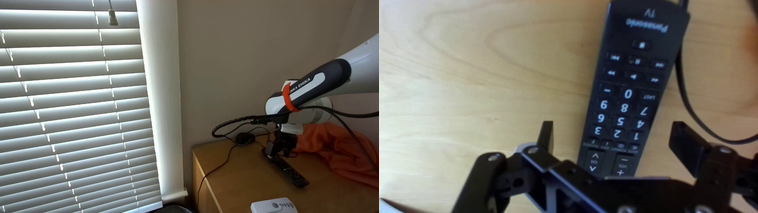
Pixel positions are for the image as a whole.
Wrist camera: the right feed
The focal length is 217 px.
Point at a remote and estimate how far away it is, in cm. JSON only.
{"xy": [626, 101], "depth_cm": 15.1}
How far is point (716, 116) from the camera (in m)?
0.182
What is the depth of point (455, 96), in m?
0.181
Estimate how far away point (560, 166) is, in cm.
9.4
